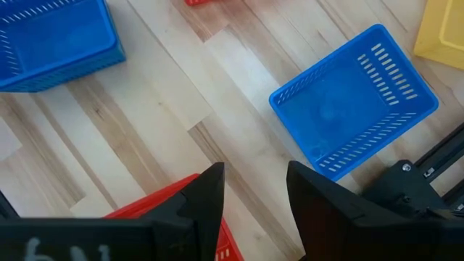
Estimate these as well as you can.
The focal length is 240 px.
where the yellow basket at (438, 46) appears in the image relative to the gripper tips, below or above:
Above
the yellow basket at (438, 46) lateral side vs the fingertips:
Right
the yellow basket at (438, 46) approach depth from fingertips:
0.194 metres
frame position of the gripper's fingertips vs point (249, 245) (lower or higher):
Higher
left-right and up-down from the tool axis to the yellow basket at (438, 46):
Right 0.226 metres, up 0.052 metres
